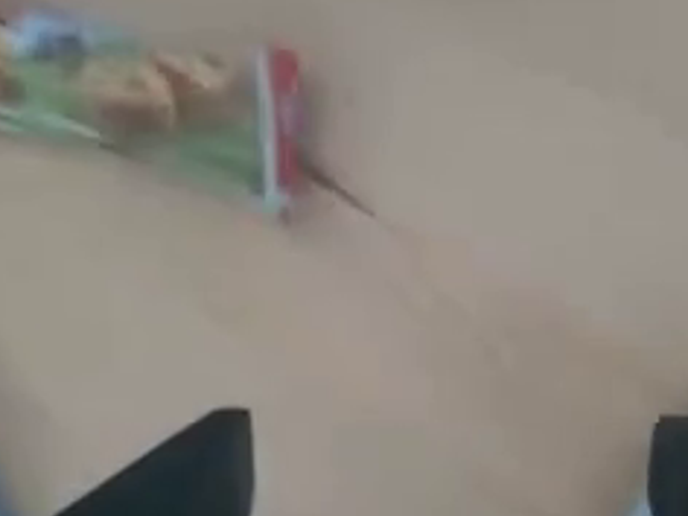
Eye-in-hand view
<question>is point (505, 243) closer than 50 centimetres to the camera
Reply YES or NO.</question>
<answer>YES</answer>
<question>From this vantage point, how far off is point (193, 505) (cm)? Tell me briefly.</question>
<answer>From where the picture was taken, point (193, 505) is about 7.6 centimetres away.</answer>
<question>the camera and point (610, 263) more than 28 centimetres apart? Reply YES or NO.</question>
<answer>NO</answer>
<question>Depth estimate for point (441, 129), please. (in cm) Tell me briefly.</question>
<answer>Point (441, 129) is at a depth of 22.5 centimetres.</answer>
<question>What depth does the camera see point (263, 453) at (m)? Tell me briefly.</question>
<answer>Measured from the camera, point (263, 453) is 0.234 metres away.</answer>
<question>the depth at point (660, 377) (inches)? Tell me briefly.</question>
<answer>The distance from the camera to point (660, 377) is 8.2 inches.</answer>
